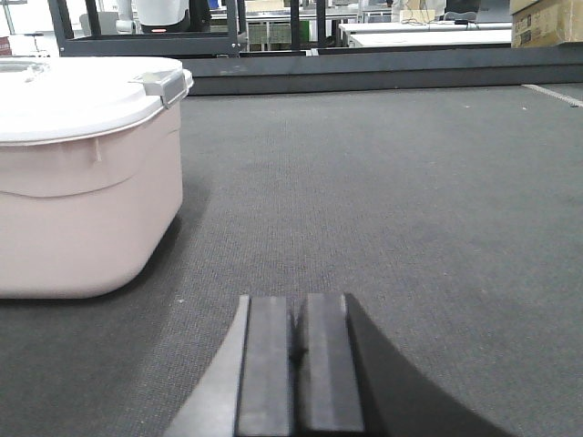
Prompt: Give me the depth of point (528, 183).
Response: 530 mm

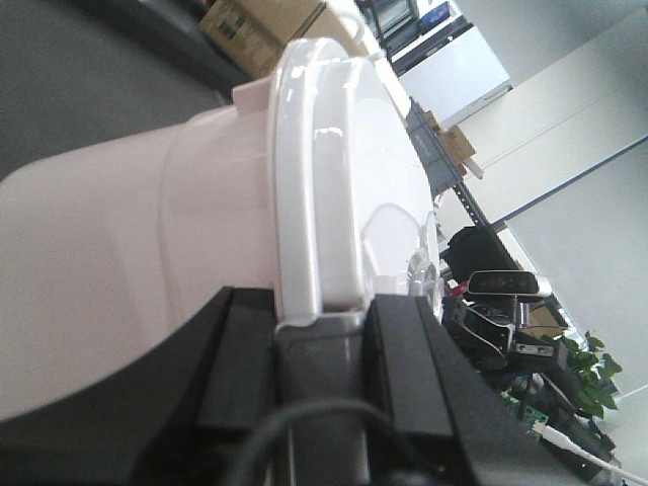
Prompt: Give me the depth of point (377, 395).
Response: 86 mm

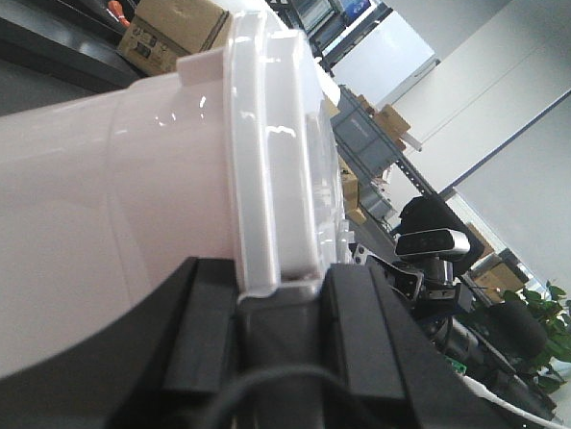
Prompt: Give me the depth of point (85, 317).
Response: 136 mm

